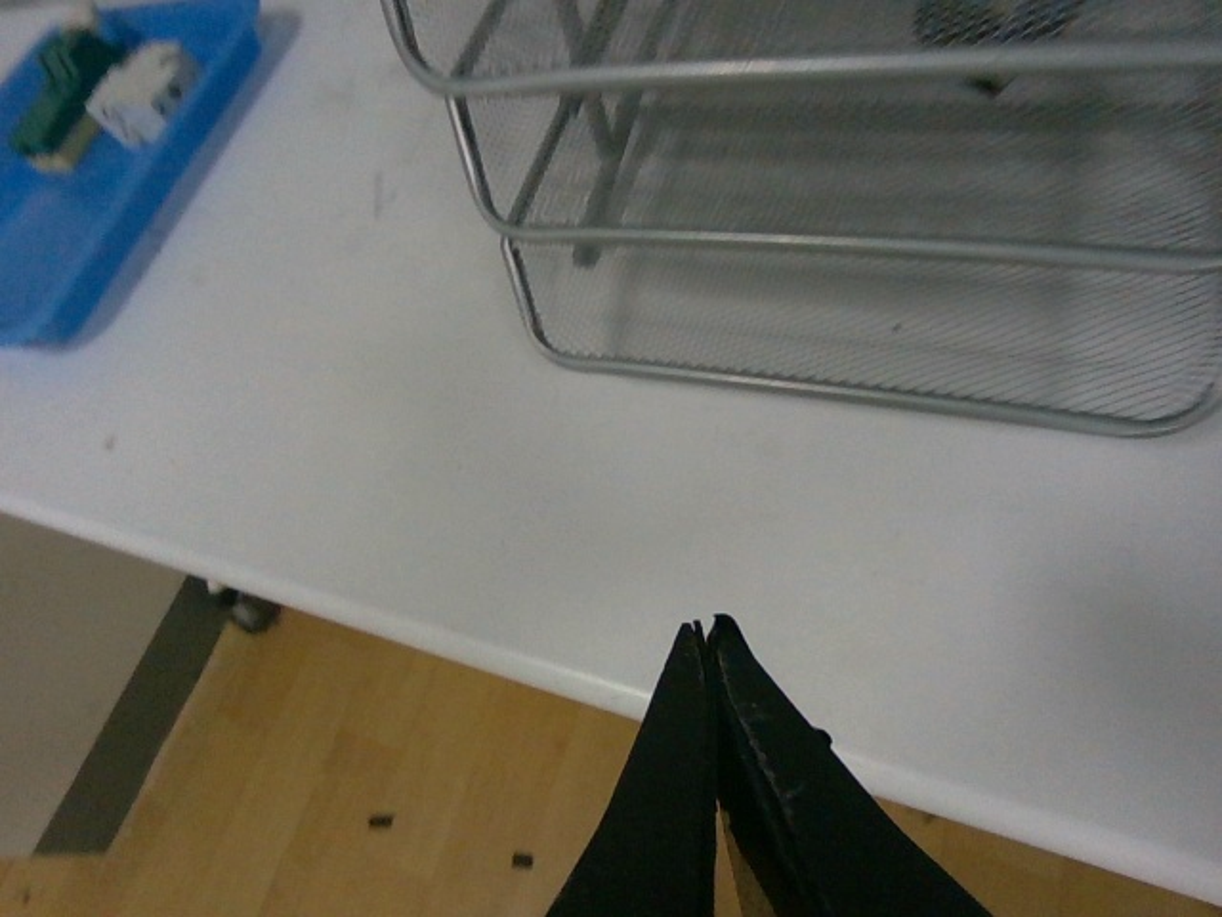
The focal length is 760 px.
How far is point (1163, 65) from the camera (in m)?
0.15
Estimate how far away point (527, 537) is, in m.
0.33
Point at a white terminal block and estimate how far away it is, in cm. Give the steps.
Pixel: (134, 104)
Edge pixels: (111, 133), (180, 44)
Size in pixels = sqrt((180 - 111)**2 + (133 - 44)**2) = 113 px
True size ~ 8.3 cm
Depth = focal length * true size / size in pixels = 760 * 8.3 / 113 = 55.8 cm
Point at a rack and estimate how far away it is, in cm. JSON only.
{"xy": [944, 201], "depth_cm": 32.6}
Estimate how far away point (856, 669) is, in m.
0.27
